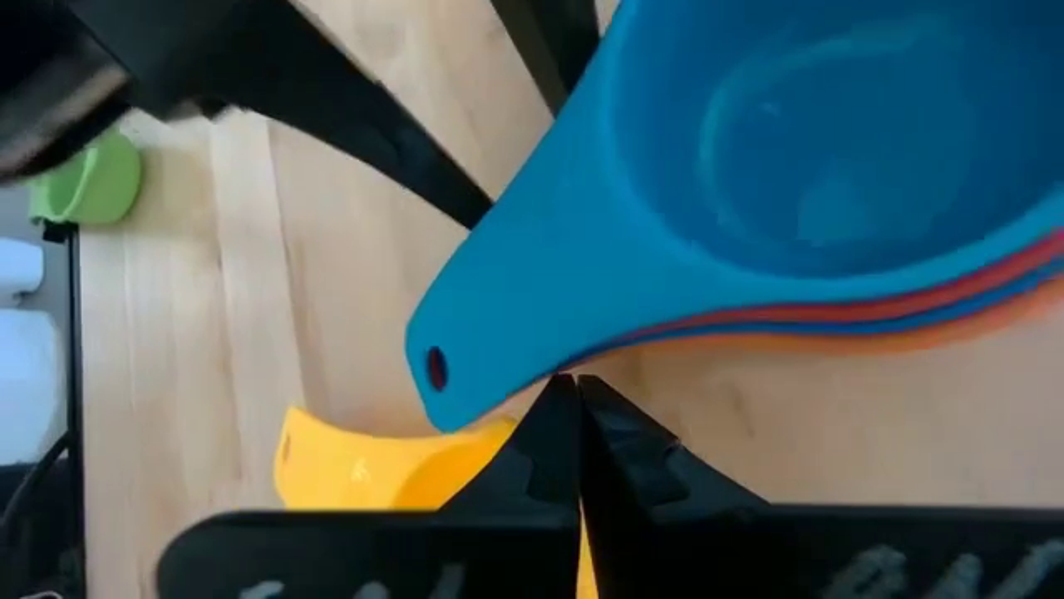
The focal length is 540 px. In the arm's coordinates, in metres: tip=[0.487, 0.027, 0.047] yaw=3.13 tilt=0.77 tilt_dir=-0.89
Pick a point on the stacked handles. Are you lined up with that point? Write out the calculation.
Stacked handles: at (499, 356)
Going straight down, the gripper lands at: (656, 399)
Error right in the image: about -0.013 m
Error up in the image: about 0.007 m
Image right, in the arm's axes = (cos(yaw), sin(yaw)) = (cos(3.13), sin(3.13)) = (-1.000, 0.012)
Image up, in the arm's axes = (-sin(yaw), cos(yaw)) = (-0.012, -1.000)
Move = error right * image right + error up * image up = -0.013 * (-1.000, 0.012) + 0.007 * (-0.012, -1.000) = (0.013, -0.007) m
Target = tip + move = (0.487, 0.027) + (0.013, -0.007) = (0.500, 0.020) m
Length of the move = sqrt(0.013^2 + (-0.007)^2) = 0.015 m
Lined up (within 0.02 m)? 0.015 < 0.02, so yes
